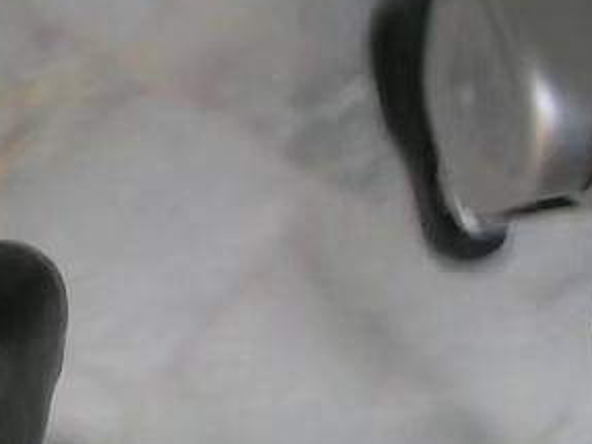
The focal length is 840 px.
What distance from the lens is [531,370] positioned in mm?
595

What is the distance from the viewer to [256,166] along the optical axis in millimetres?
591

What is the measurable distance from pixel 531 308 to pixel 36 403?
536 mm

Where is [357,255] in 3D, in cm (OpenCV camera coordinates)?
(4.3, 2.3, 59.4)

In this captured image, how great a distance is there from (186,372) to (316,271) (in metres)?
0.126

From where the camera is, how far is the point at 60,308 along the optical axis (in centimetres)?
10.2

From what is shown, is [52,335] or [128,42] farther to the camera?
[128,42]

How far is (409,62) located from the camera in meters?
0.565

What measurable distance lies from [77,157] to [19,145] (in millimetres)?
44

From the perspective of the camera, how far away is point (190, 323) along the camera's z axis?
617 mm

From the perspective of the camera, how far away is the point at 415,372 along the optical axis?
0.605 m

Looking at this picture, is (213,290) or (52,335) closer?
(52,335)

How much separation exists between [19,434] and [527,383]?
0.558m

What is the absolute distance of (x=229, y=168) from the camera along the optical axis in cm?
59.3

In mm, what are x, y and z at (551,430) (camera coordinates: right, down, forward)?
(183, 149, 602)

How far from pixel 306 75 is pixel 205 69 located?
0.231 feet

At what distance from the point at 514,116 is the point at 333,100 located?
34.7cm

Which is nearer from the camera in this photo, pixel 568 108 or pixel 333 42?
pixel 568 108

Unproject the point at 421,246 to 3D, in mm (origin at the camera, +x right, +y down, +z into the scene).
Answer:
(87, 17, 588)

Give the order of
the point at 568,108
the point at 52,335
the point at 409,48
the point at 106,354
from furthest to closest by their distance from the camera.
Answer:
the point at 106,354 > the point at 409,48 > the point at 568,108 > the point at 52,335

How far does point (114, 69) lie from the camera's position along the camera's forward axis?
23.25 inches

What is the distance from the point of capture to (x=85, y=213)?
611 millimetres

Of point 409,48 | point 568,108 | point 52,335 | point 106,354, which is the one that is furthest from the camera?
point 106,354
